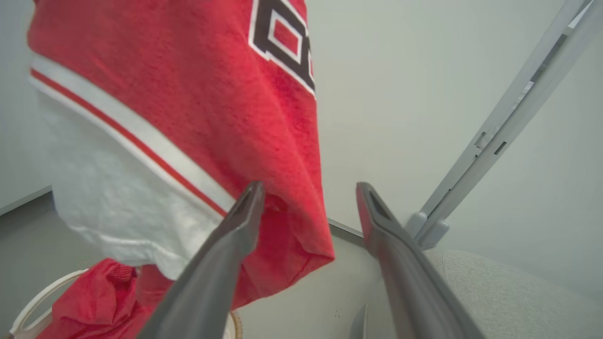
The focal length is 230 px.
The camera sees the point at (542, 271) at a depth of 64.8 cm.
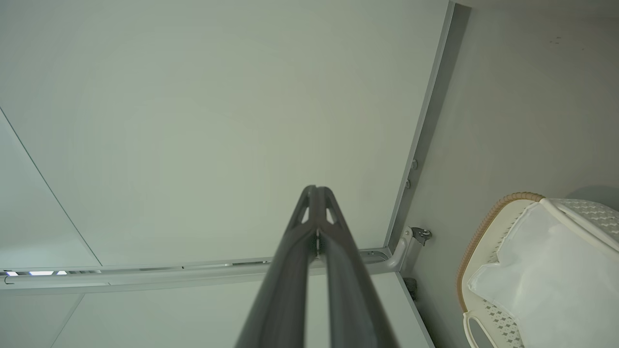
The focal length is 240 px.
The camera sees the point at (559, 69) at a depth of 40.4 cm.
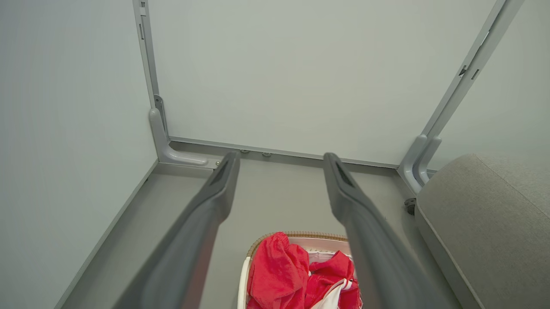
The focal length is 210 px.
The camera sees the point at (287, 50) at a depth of 62.4 cm.
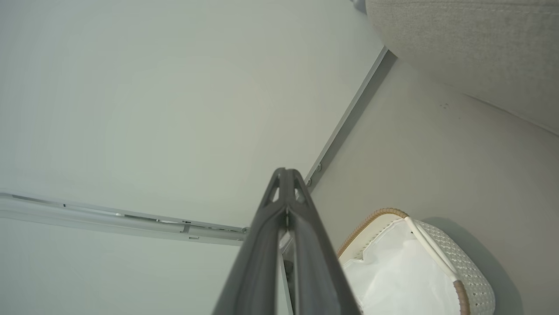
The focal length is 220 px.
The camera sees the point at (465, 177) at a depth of 43.5 cm.
